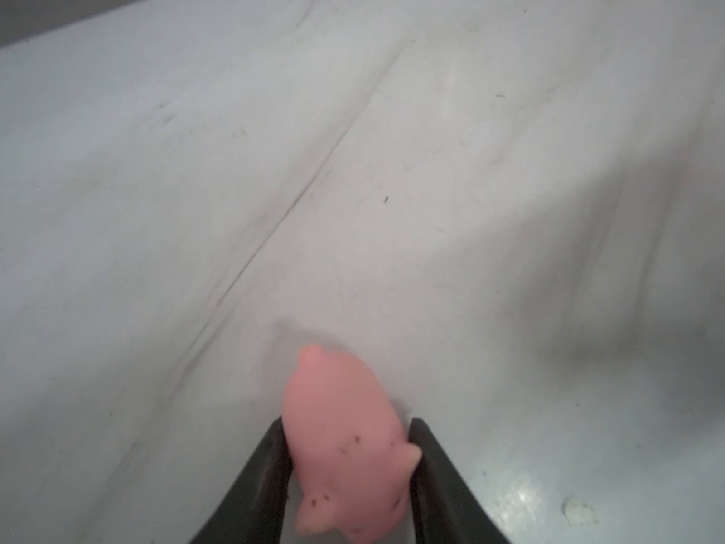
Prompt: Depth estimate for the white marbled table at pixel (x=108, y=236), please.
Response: About 11.0 centimetres.

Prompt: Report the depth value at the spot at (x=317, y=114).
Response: The depth is 12.6 centimetres.

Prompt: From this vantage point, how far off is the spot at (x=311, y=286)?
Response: 10.9 centimetres or so.

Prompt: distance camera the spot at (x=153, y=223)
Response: The camera is 11.2 centimetres from the spot at (x=153, y=223).

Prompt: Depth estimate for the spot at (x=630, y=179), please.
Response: It's 12.5 centimetres away.

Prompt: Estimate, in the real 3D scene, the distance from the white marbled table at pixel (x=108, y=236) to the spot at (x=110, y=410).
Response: About 5.8 centimetres.

